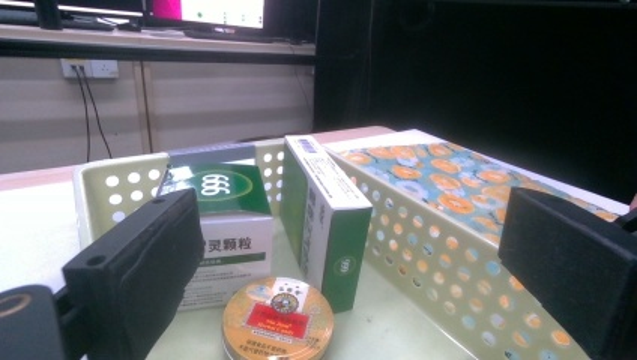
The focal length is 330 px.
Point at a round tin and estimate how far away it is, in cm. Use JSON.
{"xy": [277, 312], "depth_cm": 20.9}
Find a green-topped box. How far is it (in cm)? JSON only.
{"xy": [238, 221], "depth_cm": 21.0}
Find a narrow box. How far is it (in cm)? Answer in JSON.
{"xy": [326, 206], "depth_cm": 21.2}
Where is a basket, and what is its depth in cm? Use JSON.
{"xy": [430, 255], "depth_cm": 24.1}
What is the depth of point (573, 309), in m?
0.071
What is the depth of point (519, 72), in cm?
90.8
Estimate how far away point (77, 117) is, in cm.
123.0
